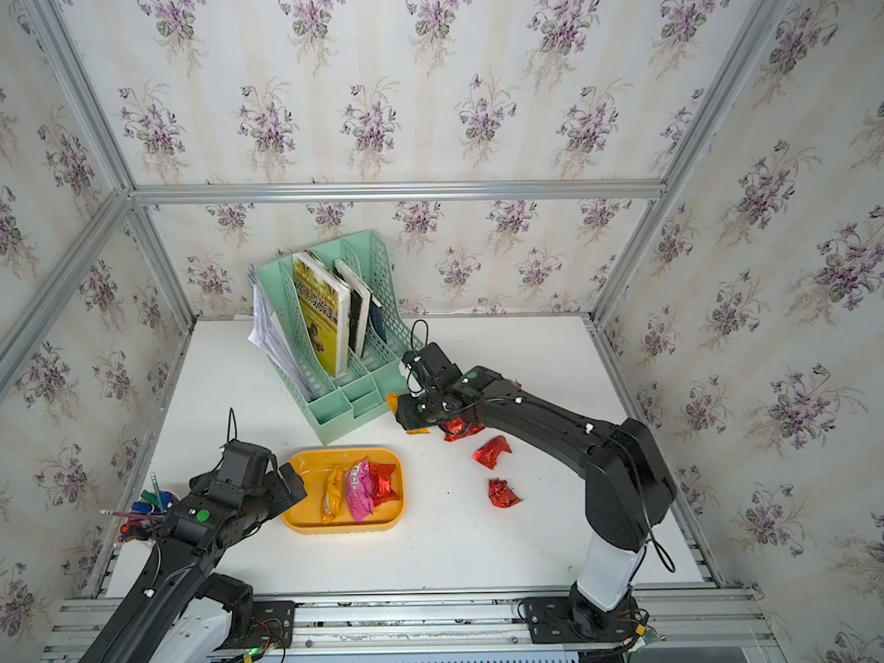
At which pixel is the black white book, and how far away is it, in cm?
(359, 294), 98.3 cm
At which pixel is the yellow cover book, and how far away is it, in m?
(325, 299), 0.946 m
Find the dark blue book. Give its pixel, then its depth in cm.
(378, 322), 105.8 cm
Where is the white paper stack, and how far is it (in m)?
(265, 332), 0.796 m
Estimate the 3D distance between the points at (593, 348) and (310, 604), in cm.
94.0
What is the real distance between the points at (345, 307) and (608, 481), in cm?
61.9
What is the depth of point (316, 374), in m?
1.091
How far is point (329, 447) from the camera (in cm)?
95.8
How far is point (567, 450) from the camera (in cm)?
51.7
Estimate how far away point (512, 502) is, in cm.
85.4
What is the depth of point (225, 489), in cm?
58.8
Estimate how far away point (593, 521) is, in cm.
51.6
